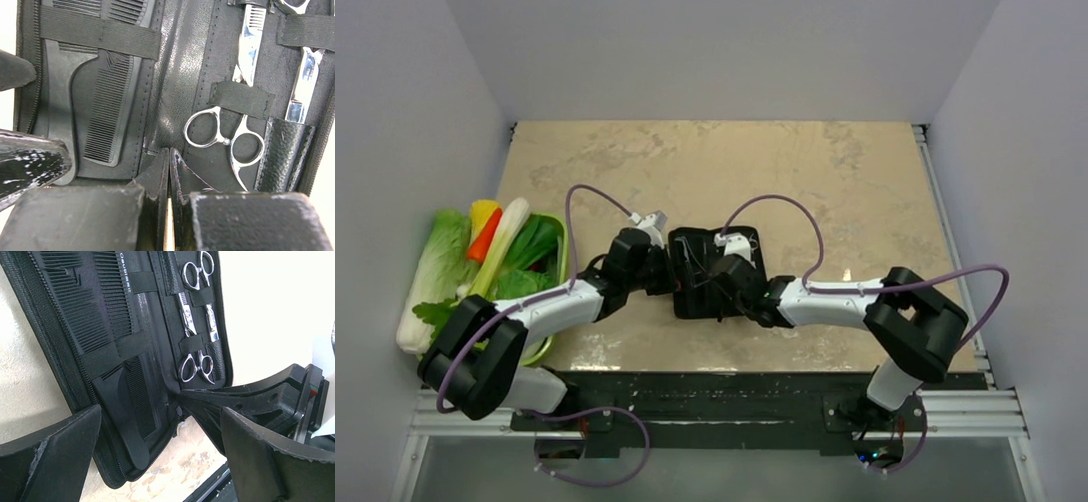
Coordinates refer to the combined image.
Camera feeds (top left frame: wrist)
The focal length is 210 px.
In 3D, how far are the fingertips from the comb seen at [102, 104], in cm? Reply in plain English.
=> About 5.9 cm.
